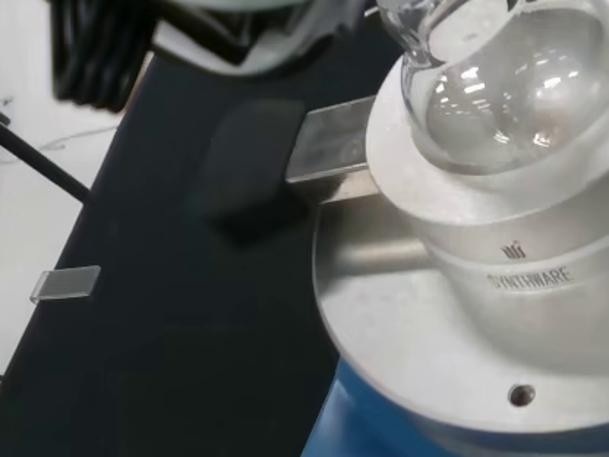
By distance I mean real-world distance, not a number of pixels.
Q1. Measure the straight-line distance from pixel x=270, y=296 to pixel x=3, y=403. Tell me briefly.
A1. Estimated: 15.7cm.

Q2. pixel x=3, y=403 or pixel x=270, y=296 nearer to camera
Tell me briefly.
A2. Pixel x=270, y=296 is closest.

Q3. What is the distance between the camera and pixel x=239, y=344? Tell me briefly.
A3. 38.2cm, roughly.

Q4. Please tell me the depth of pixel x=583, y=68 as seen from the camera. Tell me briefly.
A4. 16.0cm, roughly.

